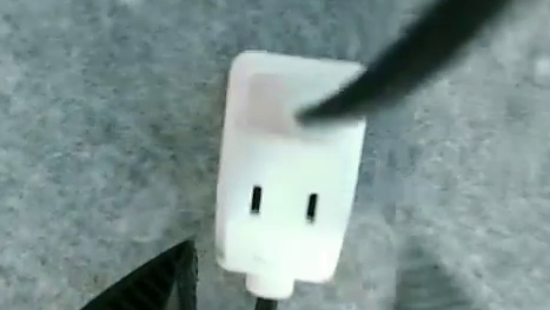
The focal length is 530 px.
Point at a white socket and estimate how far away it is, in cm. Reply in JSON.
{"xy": [285, 197], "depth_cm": 12.1}
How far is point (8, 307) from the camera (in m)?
0.180
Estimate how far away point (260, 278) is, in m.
0.130
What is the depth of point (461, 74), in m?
0.136
